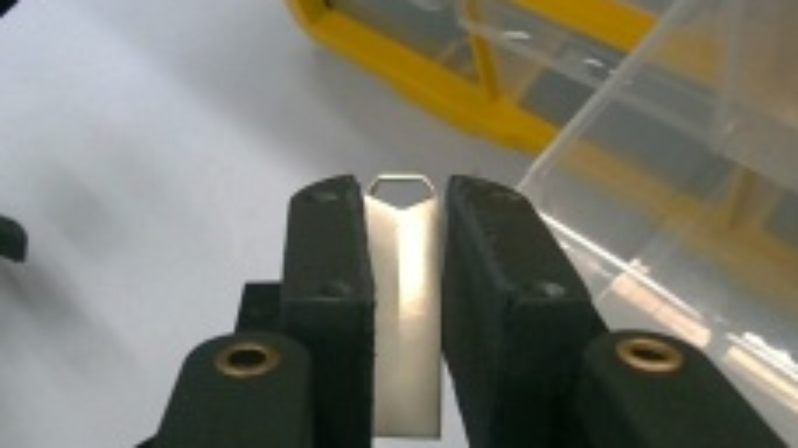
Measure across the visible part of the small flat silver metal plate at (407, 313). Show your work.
Actual size ≈ 3.3 cm
Edge pixels: (404, 173), (404, 435)
Apparent size = 435 - 173 = 262 px
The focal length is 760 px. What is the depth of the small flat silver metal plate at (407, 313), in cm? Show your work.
Depth = focal length × actual size / apparent size = 760 × 3.3 / 262 = 9.6 cm
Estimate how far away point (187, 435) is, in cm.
6.3
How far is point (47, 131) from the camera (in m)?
0.50
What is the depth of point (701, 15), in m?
0.16
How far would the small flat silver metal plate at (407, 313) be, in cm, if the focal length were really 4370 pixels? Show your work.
Depth = focal length × actual size / apparent size = 4370 × 3.3 / 262 = 55.0 cm
